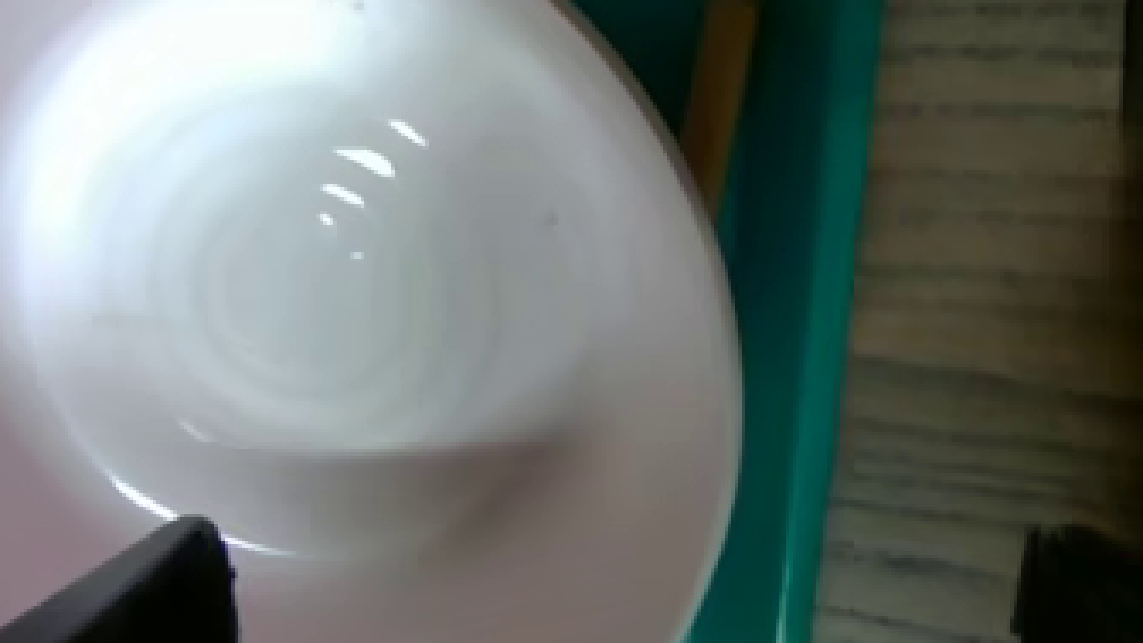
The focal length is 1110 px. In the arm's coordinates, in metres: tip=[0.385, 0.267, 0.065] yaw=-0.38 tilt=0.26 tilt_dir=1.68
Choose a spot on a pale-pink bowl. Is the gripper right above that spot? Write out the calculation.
Pale-pink bowl: pixel (195, 253)
Where the gripper would land: (665, 415)
Error right in the picture ≈ -0.067 m
Error up in the picture ≈ 0.013 m
Picture right, in the arm's axes = (cos(yaw), sin(yaw)) = (cos(-0.38), sin(-0.38)) = (0.929, -0.371)
Picture up, in the arm's axes = (-sin(yaw), cos(yaw)) = (0.371, 0.929)
Move = error right × picture right + error up × picture up = -0.067 × (0.929, -0.371) + 0.013 × (0.371, 0.929) = (-0.057, 0.037) m
New position = tip + move = (0.385, 0.267) + (-0.057, 0.037) = (0.328, 0.304) m
Length of the move = √((-0.057)² + 0.037²) = 0.068 m
Lined up (within 0.02 m)? 0.068 ≥ 0.02, so no
